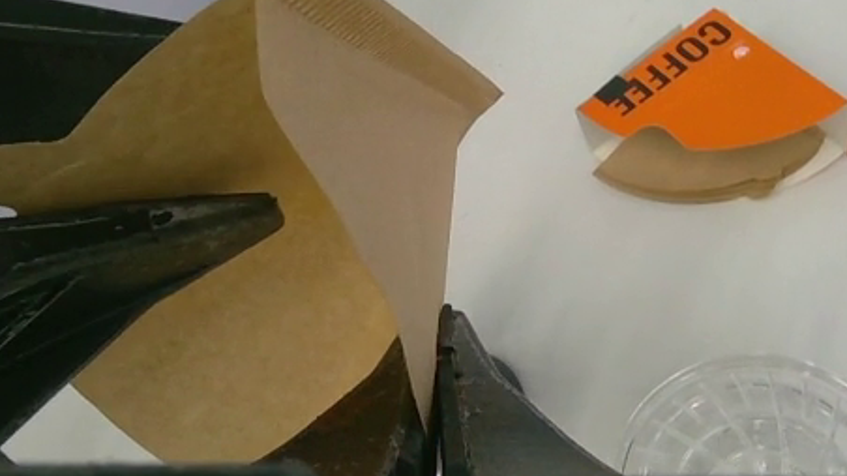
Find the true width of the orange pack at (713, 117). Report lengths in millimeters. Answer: 160
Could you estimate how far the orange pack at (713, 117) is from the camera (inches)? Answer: 19.2
